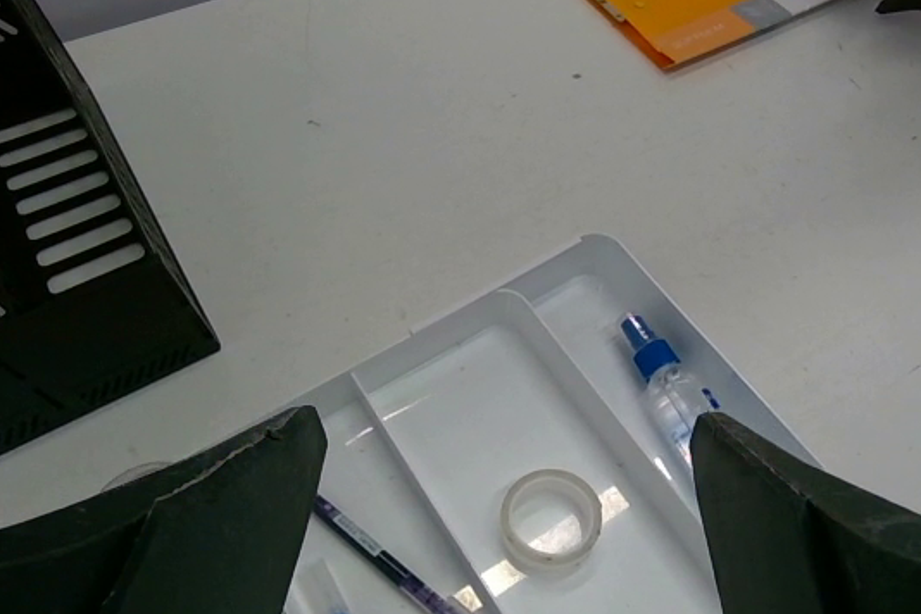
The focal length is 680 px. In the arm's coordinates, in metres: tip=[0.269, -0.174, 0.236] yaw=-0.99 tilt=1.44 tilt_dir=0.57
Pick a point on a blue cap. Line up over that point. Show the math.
Blue cap: pixel (657, 357)
Going straight down, the gripper lands at: (487, 612)
Gap right in the image ~ 0.091 m
Gap up in the image ~ 0.134 m
Image right, in the arm's axes = (cos(yaw), sin(yaw)) = (cos(-0.99), sin(-0.99)) = (0.549, -0.836)
Image up, in the arm's axes = (-sin(yaw), cos(yaw)) = (0.836, 0.549)
Move = gap right * image right + gap up * image up = 0.091 * (0.549, -0.836) + 0.134 * (0.836, 0.549) = (0.162, -0.003) m
New position = tip + move = (0.269, -0.174) + (0.162, -0.003) = (0.431, -0.177) m
Distance to move = sqrt(0.162**2 + (-0.003)**2) = 0.162 m
Lined up already (within 0.02 m)? 0.162 >= 0.02, so no
